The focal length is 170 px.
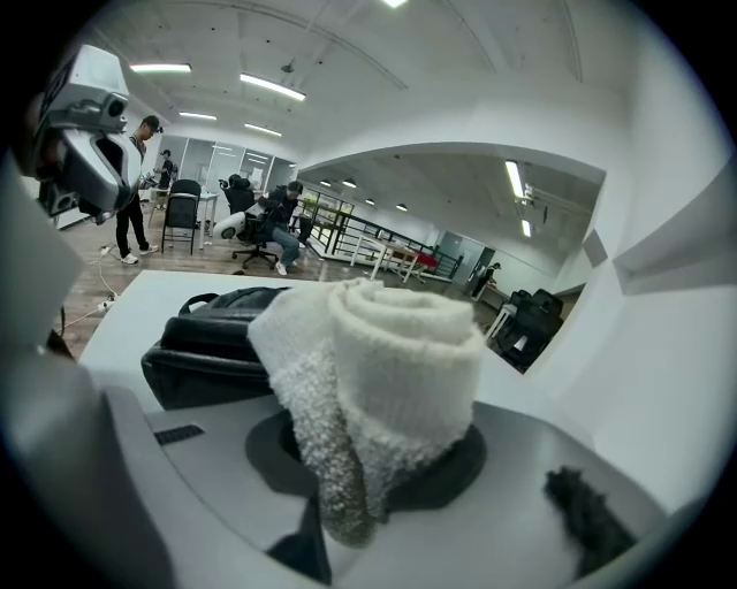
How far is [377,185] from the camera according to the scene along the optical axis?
5.320 m

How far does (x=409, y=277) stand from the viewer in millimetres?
4597

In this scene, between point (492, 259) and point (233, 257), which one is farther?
point (492, 259)

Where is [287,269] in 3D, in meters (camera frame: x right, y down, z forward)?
(-1.255, -0.379, 2.461)

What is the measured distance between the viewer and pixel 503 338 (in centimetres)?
164.0

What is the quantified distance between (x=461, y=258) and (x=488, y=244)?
1.170 metres

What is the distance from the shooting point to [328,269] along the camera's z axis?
3.131m

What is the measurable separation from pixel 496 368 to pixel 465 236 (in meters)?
5.872

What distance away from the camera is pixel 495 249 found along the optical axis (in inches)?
190.92

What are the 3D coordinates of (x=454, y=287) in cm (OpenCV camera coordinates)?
(275.6, -25.3, 534.8)

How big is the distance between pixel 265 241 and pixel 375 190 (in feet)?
14.523

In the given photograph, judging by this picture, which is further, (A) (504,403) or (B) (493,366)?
(B) (493,366)

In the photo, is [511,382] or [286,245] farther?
[286,245]

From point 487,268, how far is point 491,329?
3.611 metres

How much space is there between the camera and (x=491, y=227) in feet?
15.826

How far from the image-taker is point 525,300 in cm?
143.4

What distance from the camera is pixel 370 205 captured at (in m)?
5.406
